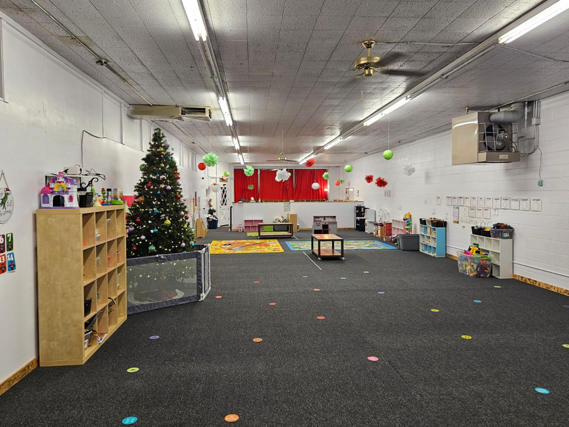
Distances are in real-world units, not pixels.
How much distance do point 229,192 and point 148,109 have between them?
1381 cm

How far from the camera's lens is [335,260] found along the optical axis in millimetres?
8635

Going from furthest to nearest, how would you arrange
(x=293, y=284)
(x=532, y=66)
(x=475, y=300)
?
1. (x=293, y=284)
2. (x=475, y=300)
3. (x=532, y=66)

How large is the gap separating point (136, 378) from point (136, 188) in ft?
9.67

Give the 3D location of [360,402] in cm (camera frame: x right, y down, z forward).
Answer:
(59, 146, 278)

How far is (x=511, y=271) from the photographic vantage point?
6756 millimetres

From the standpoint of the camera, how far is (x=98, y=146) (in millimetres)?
5072

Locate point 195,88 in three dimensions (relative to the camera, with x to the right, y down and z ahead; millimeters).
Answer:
(-1363, -1913, 5408)

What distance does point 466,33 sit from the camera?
3.60 meters

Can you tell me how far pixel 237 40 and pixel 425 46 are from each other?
6.83 feet

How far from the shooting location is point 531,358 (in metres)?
3.50

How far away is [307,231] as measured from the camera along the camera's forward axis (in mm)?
15303

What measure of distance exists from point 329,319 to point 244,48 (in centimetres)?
344

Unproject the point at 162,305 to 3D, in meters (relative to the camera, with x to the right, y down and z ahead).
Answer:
(-1.74, 1.31, 5.13)

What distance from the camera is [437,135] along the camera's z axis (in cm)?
939

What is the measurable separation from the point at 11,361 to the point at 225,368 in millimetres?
1835

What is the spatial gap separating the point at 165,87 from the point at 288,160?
11.5m

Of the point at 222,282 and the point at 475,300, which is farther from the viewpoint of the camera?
the point at 222,282

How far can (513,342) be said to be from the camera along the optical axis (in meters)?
3.88

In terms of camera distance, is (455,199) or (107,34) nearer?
(107,34)

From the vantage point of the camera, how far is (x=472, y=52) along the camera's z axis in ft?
12.9

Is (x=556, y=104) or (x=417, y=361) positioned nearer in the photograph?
(x=417, y=361)

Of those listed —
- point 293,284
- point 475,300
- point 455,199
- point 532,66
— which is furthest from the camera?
point 455,199
